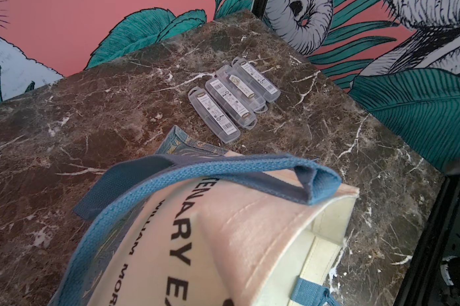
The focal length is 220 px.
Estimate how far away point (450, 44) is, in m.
0.465
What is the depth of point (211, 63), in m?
0.550
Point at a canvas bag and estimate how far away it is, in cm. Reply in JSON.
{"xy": [204, 237], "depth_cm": 10.0}
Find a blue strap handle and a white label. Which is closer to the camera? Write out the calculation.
Blue strap handle: pixel (241, 169), depth ≈ 11.2 cm
White label: pixel (250, 70), depth ≈ 53.4 cm
Depths: 11.2 < 53.4
Closer: blue strap handle
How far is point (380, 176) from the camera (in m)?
0.513
